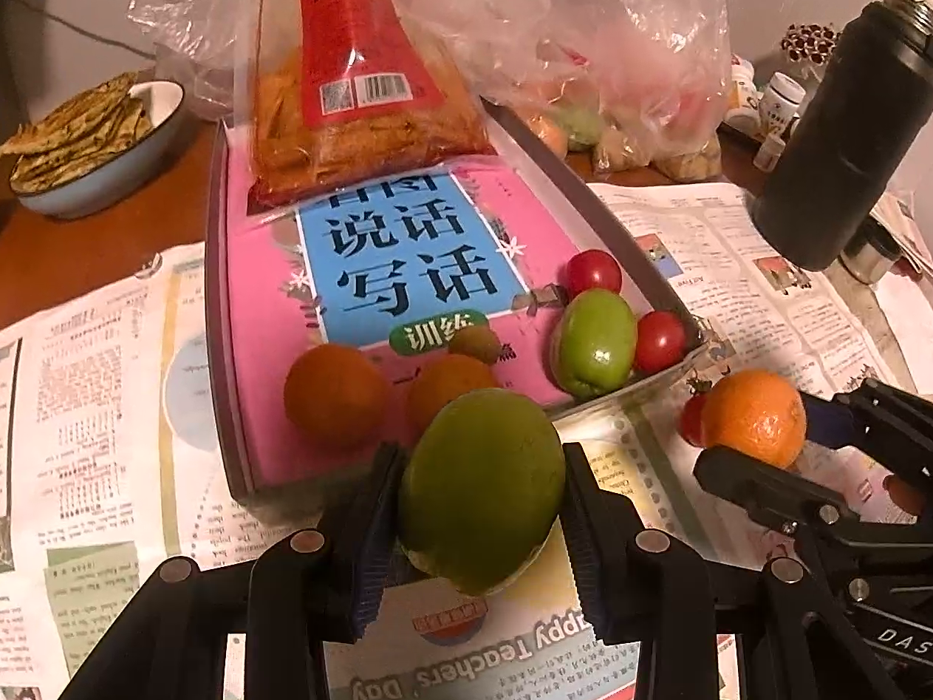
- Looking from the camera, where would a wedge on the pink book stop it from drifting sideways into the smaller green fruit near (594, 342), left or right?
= right
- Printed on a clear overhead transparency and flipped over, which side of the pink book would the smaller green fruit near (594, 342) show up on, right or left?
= left
